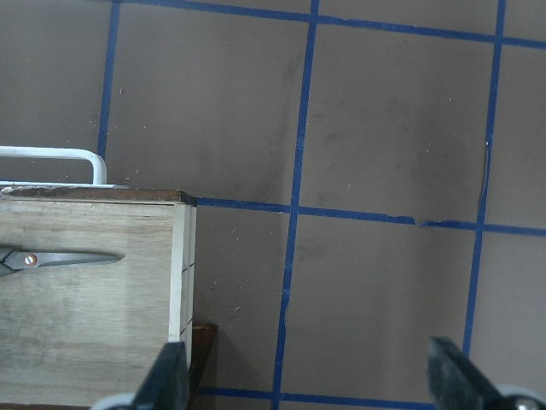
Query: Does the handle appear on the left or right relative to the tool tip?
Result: left
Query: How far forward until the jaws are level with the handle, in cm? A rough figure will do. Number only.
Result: 18
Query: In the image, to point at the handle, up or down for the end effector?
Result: up
